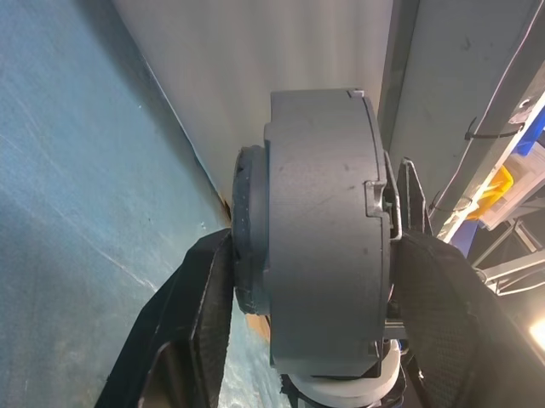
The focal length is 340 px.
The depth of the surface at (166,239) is 0.387 meters.
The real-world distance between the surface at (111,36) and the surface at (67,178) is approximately 0.307 meters.
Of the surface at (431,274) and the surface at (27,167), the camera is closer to the surface at (431,274).
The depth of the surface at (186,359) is 0.065 meters.
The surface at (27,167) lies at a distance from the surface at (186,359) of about 0.187 meters.
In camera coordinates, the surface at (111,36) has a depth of 0.443 meters.
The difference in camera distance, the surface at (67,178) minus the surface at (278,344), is 0.139 meters.
